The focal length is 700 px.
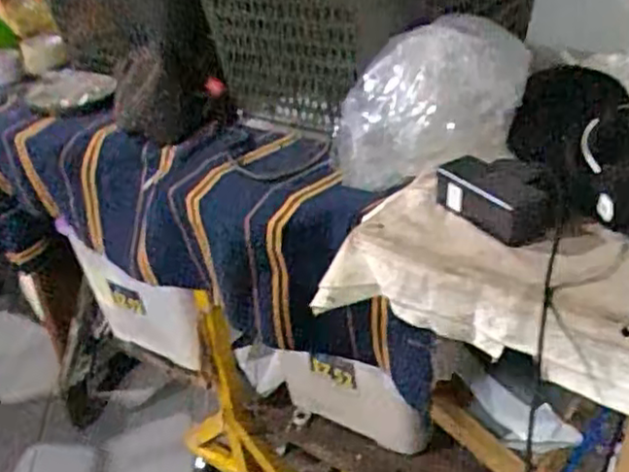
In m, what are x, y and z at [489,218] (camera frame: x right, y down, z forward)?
(0.195, -0.020, 0.773)

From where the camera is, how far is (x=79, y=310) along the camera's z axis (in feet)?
5.777

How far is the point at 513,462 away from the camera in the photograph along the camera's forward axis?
1159 millimetres

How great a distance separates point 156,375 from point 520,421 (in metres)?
0.943

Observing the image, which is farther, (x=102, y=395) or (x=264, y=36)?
(x=102, y=395)

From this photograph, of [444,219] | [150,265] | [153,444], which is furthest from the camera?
[153,444]

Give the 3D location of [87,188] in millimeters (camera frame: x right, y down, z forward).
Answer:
(-384, -79, 1200)

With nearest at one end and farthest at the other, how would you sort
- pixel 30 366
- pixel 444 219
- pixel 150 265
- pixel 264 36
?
pixel 444 219 → pixel 264 36 → pixel 150 265 → pixel 30 366

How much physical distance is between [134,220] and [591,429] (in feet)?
2.660

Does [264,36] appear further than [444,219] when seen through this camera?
Yes

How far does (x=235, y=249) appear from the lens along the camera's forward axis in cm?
101.7

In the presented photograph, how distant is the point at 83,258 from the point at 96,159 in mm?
446

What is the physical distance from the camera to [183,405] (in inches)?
67.08

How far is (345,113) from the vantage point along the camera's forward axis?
0.906 metres

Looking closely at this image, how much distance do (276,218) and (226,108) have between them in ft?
1.159

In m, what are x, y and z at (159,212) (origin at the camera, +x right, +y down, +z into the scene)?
(-0.238, -0.036, 1.090)

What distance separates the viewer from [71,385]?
1838 millimetres

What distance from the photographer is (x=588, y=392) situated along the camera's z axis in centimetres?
68.3

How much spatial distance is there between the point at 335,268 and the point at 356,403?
58.1 cm

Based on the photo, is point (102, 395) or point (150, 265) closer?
point (150, 265)

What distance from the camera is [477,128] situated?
0.817 metres

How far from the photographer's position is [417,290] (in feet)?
2.501

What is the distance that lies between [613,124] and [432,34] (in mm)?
239
